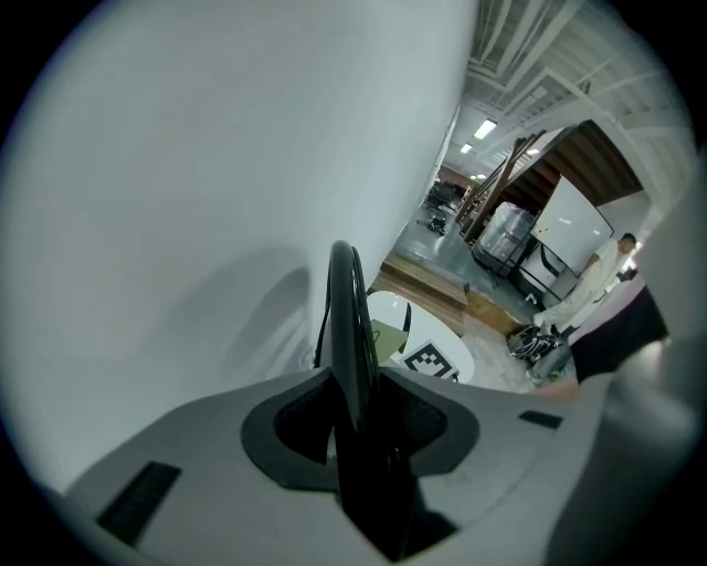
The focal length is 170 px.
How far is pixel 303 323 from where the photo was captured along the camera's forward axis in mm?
438

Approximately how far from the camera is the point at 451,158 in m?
4.712

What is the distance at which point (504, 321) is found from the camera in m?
1.636

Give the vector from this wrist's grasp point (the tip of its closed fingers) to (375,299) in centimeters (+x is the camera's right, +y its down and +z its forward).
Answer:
(8.0, 1.4, 70.9)

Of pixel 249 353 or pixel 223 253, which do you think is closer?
pixel 223 253

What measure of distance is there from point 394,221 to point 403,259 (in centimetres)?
81.1

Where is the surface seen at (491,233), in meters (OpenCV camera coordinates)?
(2.189, -0.847, 2.240)

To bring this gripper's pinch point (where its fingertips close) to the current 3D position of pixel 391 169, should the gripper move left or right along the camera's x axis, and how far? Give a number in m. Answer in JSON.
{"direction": "right", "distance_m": 0.112}

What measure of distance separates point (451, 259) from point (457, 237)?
1481mm

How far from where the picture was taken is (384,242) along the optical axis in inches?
48.09

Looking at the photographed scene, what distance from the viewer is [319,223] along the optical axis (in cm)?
29.2

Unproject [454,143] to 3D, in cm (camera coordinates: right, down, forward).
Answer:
(332.4, -487.0, 418.0)

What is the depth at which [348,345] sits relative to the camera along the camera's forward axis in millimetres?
107

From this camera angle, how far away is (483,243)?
2.374 m

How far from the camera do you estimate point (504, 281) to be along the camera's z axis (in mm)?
2221

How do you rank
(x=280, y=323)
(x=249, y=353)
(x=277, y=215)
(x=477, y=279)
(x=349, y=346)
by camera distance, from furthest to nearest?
1. (x=477, y=279)
2. (x=280, y=323)
3. (x=249, y=353)
4. (x=277, y=215)
5. (x=349, y=346)

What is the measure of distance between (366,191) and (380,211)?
9.97 inches

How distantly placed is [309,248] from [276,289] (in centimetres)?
9.8

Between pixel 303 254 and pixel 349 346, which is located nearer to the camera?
pixel 349 346

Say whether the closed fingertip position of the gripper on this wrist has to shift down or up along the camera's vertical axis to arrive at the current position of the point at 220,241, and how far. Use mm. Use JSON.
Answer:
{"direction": "up", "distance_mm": 97}

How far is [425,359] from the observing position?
2.189 ft

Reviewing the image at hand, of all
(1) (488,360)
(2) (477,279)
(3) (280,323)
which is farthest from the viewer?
(2) (477,279)

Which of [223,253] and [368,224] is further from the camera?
[368,224]

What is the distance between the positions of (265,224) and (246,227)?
1.07 inches

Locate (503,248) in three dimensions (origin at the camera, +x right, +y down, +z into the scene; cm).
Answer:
(225.0, -57.6, 206.0)

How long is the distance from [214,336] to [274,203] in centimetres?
18.4

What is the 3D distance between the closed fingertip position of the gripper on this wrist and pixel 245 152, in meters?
0.206
